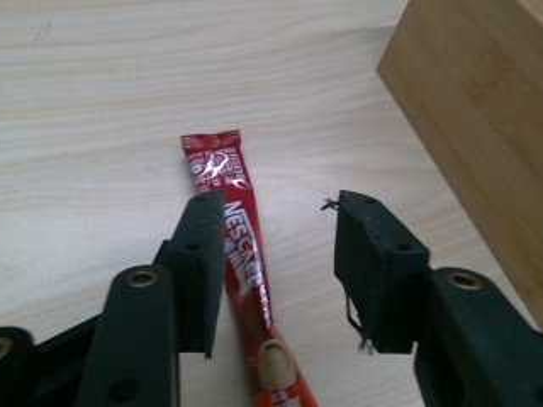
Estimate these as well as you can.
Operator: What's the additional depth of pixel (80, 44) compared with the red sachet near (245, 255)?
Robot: Approximately 7.7 cm.
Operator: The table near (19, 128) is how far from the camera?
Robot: I'd estimate 16.5 cm.
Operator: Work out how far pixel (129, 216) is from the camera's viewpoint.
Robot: Pixel (129, 216) sits about 15.0 cm away.
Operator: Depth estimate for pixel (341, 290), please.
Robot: Roughly 14.7 cm.
